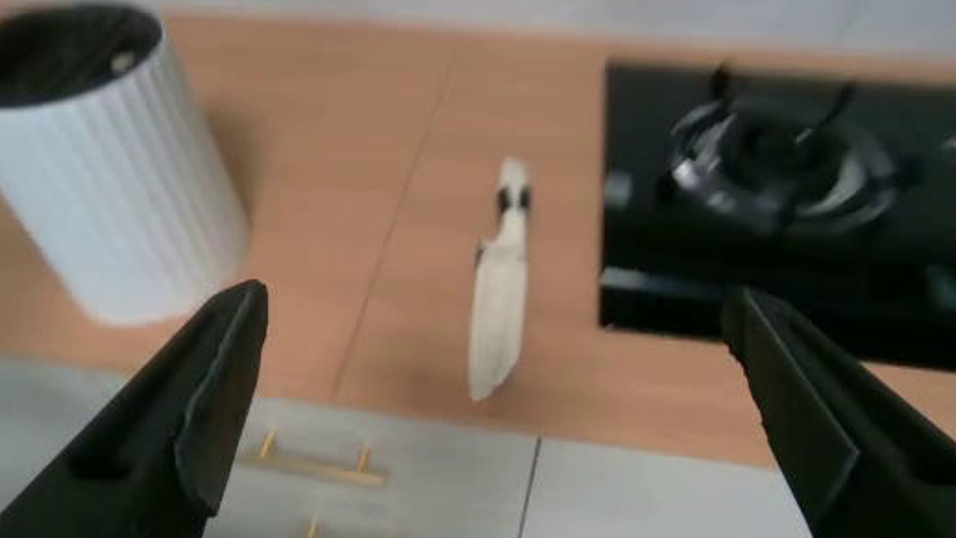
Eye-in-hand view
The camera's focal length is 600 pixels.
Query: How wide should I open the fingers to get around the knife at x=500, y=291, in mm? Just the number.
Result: 43
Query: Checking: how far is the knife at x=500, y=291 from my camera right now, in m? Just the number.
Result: 0.515
